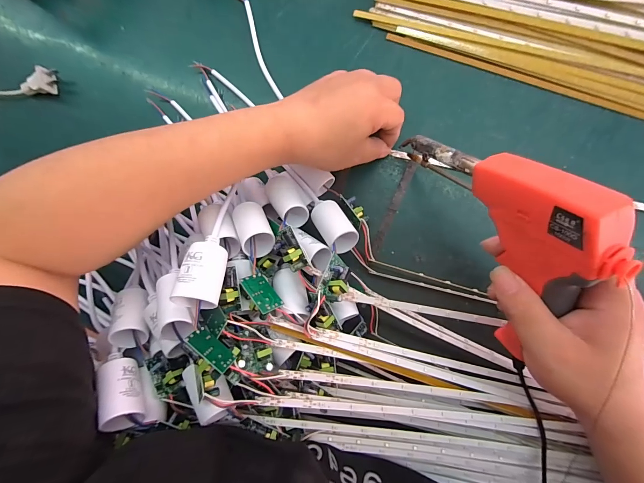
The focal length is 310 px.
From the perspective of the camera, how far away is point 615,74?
287 mm

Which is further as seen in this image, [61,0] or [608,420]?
[61,0]

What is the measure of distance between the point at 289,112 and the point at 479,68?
208 millimetres

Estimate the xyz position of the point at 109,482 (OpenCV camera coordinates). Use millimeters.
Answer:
(-112, 127, 165)

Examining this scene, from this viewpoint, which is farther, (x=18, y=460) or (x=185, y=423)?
(x=185, y=423)

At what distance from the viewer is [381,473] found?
0.26m

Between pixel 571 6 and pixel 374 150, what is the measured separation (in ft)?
0.72

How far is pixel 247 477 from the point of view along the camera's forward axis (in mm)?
202

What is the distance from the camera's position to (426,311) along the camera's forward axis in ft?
0.86

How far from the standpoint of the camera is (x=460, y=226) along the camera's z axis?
11.97 inches

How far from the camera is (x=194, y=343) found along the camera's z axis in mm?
212

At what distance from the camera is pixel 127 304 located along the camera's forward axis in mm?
251

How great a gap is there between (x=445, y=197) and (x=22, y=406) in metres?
0.34

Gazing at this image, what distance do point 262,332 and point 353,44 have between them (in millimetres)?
301

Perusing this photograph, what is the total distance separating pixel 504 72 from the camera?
306mm

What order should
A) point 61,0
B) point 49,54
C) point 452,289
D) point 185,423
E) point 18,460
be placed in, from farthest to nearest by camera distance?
point 61,0 → point 49,54 → point 452,289 → point 185,423 → point 18,460

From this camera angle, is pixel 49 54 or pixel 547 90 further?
pixel 49 54

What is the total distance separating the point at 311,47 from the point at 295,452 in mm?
375

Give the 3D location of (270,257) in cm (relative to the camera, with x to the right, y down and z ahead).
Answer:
(-4.4, 1.4, 26.7)

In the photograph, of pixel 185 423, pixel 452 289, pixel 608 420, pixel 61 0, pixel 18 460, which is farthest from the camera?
pixel 61 0

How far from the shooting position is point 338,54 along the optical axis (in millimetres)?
330

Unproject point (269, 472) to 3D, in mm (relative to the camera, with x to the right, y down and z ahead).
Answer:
(-35, 154, 209)

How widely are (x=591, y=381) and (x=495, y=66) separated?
0.28m
